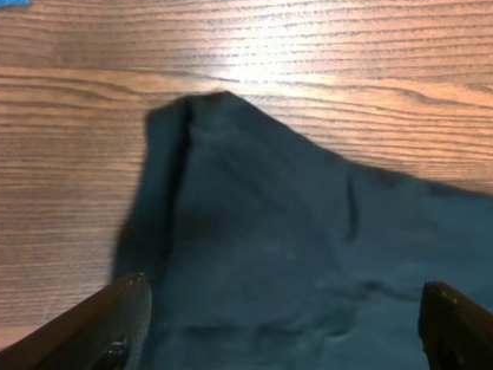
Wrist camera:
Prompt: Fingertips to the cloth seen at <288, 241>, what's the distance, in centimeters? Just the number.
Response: 18

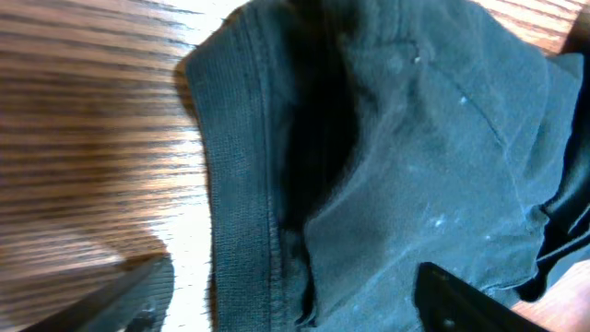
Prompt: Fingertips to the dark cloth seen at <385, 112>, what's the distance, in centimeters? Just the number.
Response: 6

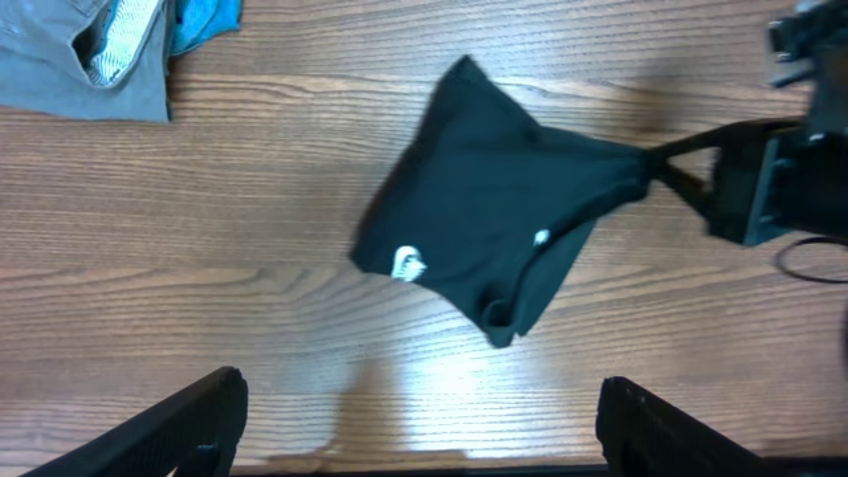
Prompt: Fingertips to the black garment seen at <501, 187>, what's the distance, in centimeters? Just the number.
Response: 29

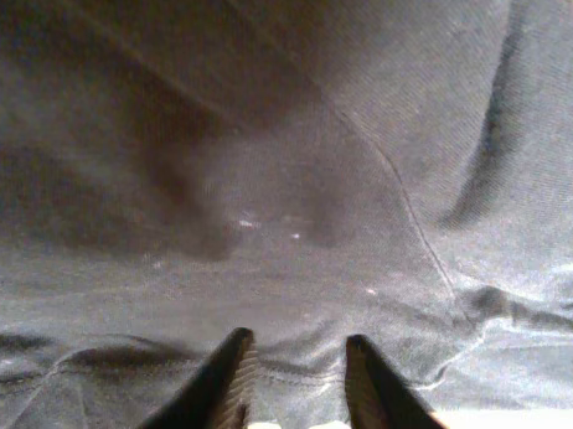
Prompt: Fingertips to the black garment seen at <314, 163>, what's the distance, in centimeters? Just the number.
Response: 5

